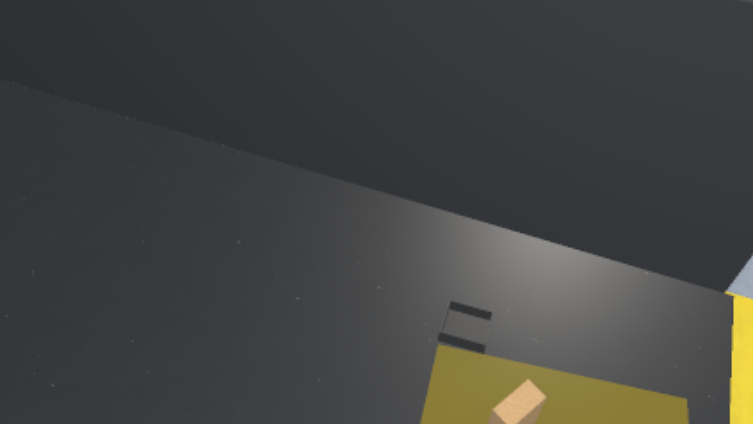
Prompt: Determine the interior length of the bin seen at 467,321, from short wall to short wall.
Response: 7 cm

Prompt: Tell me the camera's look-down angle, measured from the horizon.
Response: 49°

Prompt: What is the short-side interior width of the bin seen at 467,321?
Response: 6 cm

